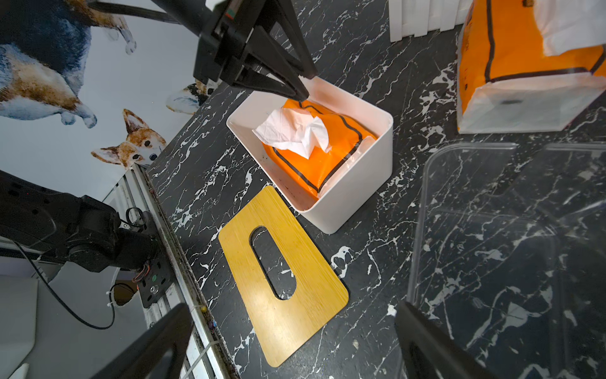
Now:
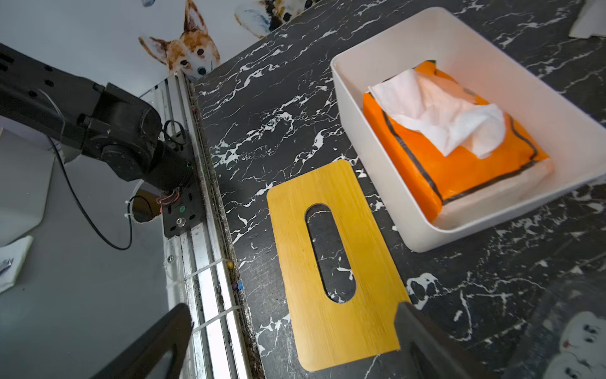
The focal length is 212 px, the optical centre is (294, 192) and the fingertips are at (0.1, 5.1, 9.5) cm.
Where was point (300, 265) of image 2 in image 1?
[253, 283]
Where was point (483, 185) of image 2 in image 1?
[335, 168]
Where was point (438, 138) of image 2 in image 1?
[299, 149]
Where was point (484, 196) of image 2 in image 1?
[340, 175]
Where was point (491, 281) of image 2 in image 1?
[384, 232]
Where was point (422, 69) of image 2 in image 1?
[287, 105]
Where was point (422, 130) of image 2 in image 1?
[289, 148]
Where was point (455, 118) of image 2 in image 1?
[304, 132]
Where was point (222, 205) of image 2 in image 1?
[187, 261]
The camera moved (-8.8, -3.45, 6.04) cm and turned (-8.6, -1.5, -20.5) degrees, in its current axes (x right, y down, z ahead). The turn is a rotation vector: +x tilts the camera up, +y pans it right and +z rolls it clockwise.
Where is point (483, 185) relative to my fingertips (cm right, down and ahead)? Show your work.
In image 1: (335, 168)
Lens distortion: small
With the camera's turn undone = (335, 168) rotated by (8.6, 1.5, 20.5) degrees = (353, 153)
Parallax in x = 353 - 483 = -130 px
Pixels from centre = 353 - 294 = 59 px
Depth = (focal length * move right - pixels from centre * move ahead) / parallax = (212 * (-8.8) - 59 * 6.04) / (-130) = (-1865.6 - 356.36) / (-130) = -2221.96 / (-130) = 17.1 cm
Right of the camera = (x - centre x) * depth / focal length = (483 - 294) * 17.1 / 212 = 15.2 cm
Down from the camera = (y - centre y) * depth / focal length = (185 - 192) * 17.1 / 212 = -0.6 cm
From the fingertips = (right, down, depth) - fingertips = (15.2, -0.6, 17.1) - (0.1, 5.1, 9.5) = (15.1, -5.7, 7.6) cm
Between the fingers? no
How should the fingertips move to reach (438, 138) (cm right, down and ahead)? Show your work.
In image 1: (299, 149)
Lens distortion: small
With the camera's turn undone = (299, 149) rotated by (8.6, 1.5, 20.5) degrees = (326, 121)
Parallax in x = 326 - 438 = -112 px
Pixels from centre = 326 - 294 = 32 px
Depth = (focal length * move right - pixels from centre * move ahead) / parallax = (212 * (-8.8) - 32 * 6.04) / (-112) = (-1865.6 - 193.28) / (-112) = -2058.88 / (-112) = 18.4 cm
Right of the camera ≈ 12.5 cm
Down from the camera ≈ -4.3 cm
From the fingertips = (right, down, depth) - fingertips = (12.5, -4.3, 18.4) - (0.1, 5.1, 9.5) = (12.4, -9.4, 8.9) cm
Between the fingers? no
